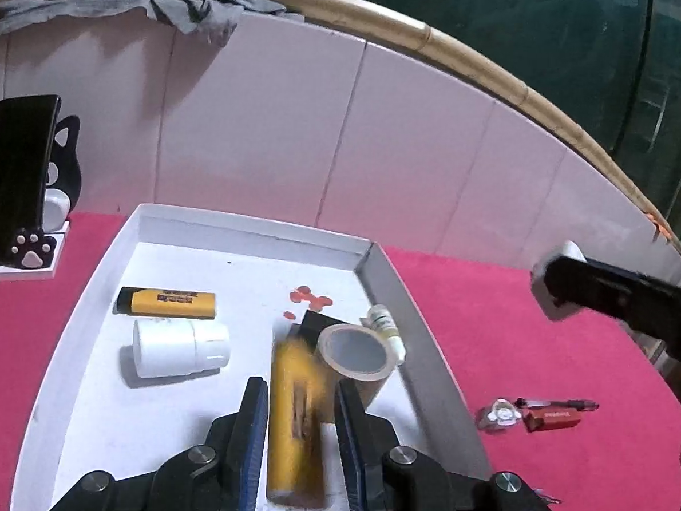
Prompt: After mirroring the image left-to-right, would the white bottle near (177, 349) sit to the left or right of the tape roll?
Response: Right.

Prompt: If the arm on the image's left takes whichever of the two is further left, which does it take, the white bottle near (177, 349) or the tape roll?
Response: The white bottle.

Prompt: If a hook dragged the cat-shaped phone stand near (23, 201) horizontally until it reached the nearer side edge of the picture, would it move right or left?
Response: Left.

